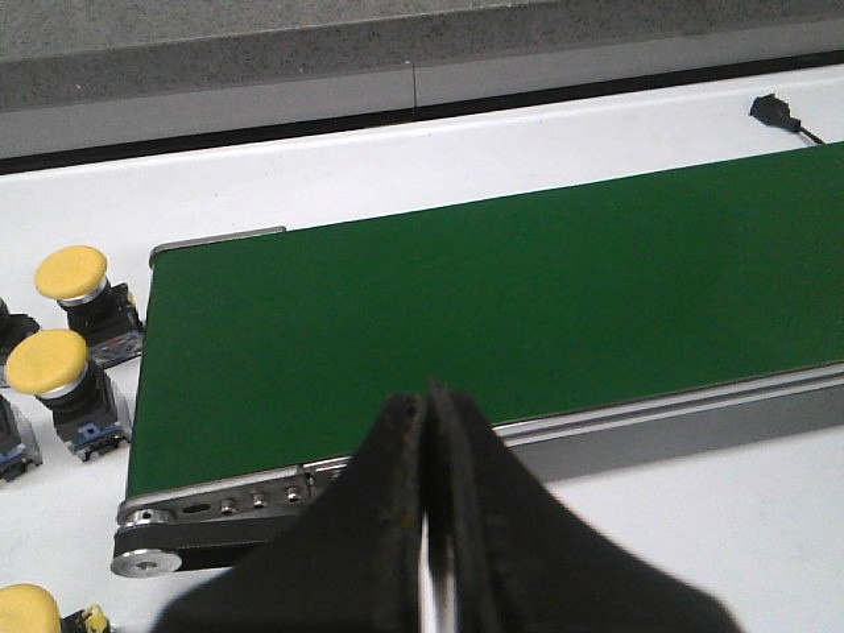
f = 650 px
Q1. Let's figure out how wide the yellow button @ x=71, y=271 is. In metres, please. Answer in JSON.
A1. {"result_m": 0.036}

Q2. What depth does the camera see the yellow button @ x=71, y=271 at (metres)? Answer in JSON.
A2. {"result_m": 0.361}

